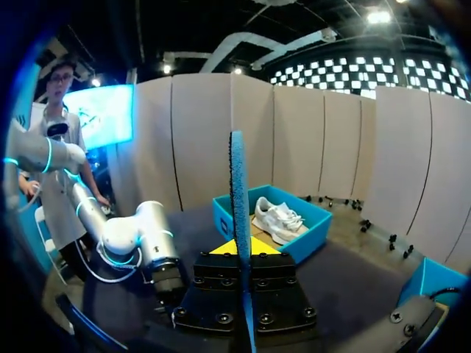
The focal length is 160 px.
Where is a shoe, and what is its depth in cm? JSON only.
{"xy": [277, 220], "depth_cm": 55.9}
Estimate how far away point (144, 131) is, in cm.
142.8
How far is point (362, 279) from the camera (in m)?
0.321
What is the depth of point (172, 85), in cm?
136.5
